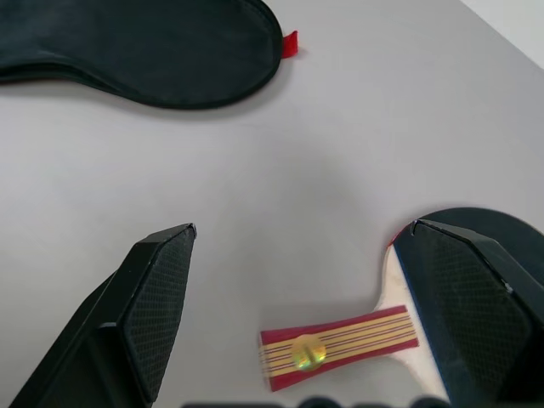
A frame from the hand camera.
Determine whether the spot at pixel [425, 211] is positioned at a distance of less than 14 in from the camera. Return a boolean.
true
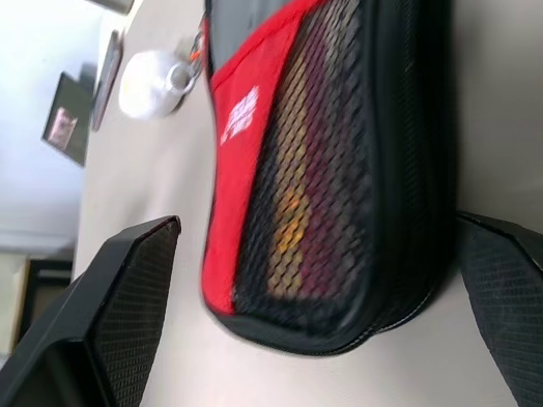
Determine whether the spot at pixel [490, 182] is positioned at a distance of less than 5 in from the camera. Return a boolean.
true
